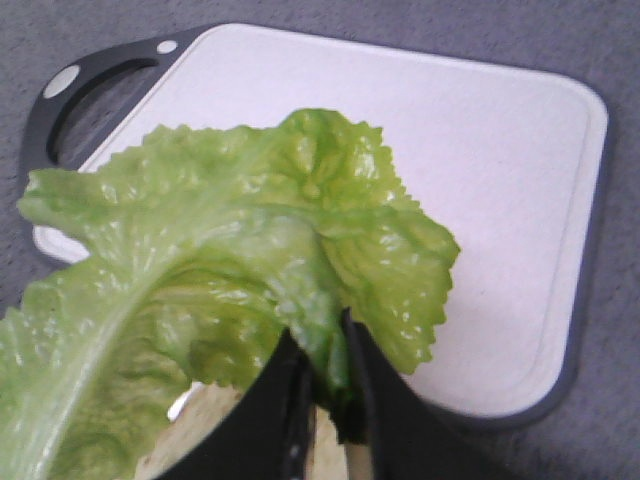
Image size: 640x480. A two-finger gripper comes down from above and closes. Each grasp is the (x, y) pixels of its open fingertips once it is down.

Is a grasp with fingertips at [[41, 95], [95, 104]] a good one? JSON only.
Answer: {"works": true}

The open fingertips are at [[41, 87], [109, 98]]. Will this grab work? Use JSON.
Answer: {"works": true}

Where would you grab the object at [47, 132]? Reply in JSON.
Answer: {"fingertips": [[24, 106], [94, 114]]}

